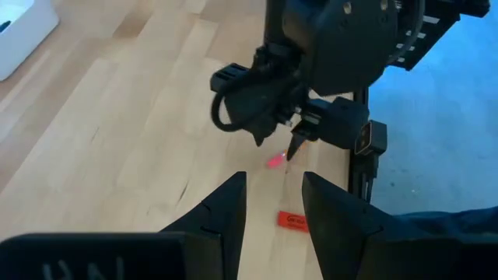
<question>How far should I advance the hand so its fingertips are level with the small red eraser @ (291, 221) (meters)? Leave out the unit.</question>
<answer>0.193</answer>
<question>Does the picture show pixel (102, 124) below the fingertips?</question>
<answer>no</answer>
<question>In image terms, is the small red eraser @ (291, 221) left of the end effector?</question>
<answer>no</answer>
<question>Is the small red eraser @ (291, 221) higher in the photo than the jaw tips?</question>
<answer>no</answer>
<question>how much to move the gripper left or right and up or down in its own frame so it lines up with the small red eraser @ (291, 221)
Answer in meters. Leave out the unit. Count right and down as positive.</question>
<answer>0.044, 0.166</answer>
